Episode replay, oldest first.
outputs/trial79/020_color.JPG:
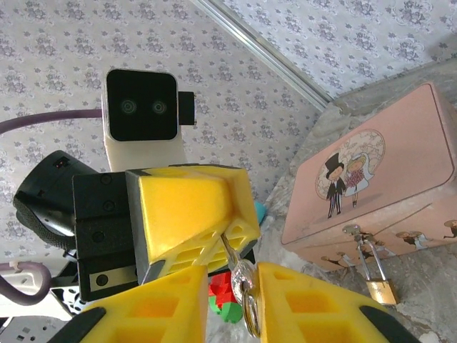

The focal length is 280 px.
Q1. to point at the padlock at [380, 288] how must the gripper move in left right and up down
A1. Right by 16.7cm, then down by 18.0cm.

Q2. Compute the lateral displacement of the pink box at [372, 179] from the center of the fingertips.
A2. Right by 16.5cm.

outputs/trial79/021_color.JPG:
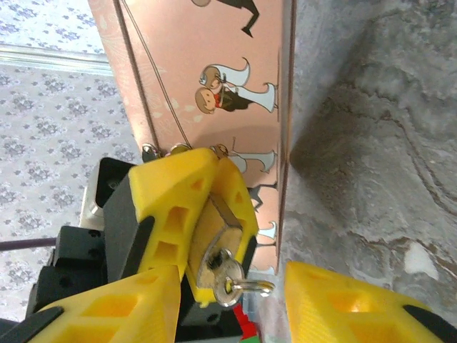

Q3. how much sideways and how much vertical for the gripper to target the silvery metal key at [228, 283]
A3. Left by 0.1cm, then down by 0.3cm.

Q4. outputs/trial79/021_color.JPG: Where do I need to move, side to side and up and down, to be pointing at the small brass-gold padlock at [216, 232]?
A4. Left by 0.6cm, then up by 0.9cm.

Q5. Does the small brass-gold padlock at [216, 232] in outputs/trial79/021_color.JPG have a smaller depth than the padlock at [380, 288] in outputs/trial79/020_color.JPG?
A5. Yes.

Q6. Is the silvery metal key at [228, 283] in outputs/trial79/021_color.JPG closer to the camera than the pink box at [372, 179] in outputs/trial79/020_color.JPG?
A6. Yes.

